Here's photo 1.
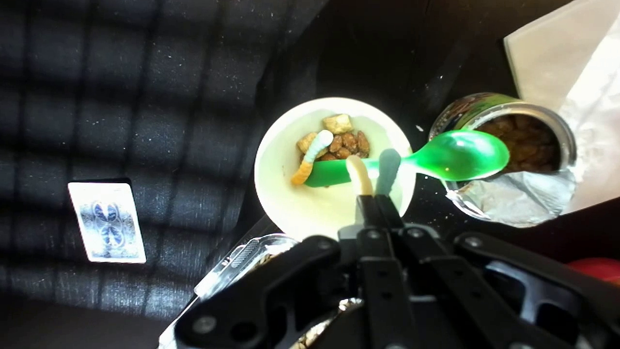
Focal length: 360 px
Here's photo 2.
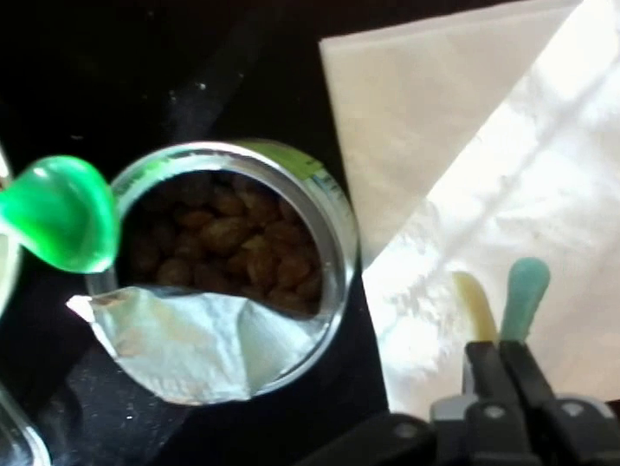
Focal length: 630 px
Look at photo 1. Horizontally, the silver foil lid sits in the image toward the right.
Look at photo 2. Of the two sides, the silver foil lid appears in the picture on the left.
